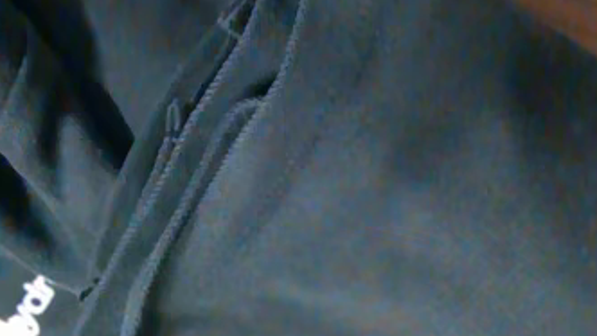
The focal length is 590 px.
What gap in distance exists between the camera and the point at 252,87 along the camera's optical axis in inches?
6.52

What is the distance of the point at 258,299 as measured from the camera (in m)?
0.19

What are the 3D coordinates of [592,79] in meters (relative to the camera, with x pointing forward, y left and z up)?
(0.155, -0.079, 0.023)

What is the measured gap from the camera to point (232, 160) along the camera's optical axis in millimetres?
164

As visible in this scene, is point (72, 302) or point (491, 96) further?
point (72, 302)

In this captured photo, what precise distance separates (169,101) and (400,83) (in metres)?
0.07

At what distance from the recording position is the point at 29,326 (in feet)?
0.74

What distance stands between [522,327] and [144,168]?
122 mm

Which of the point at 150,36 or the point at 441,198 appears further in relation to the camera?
the point at 150,36

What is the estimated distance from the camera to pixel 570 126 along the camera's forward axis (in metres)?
0.15

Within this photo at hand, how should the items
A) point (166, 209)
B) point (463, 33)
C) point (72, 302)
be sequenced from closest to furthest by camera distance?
point (463, 33) → point (166, 209) → point (72, 302)

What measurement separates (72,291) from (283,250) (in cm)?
8.7

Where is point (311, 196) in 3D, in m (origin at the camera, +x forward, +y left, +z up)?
(0.168, -0.004, -0.008)

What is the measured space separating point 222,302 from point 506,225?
9.2 cm

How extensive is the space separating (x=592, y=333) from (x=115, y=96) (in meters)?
0.16

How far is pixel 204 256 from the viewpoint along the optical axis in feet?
0.59

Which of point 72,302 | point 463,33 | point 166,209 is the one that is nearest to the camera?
point 463,33

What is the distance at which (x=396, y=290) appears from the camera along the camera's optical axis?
0.568 feet

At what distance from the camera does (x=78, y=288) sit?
20.5cm

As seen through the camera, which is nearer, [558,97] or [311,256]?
[558,97]

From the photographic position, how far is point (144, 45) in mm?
185

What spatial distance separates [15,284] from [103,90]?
0.09 metres

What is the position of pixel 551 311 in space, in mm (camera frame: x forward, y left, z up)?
(160, -71, -41)
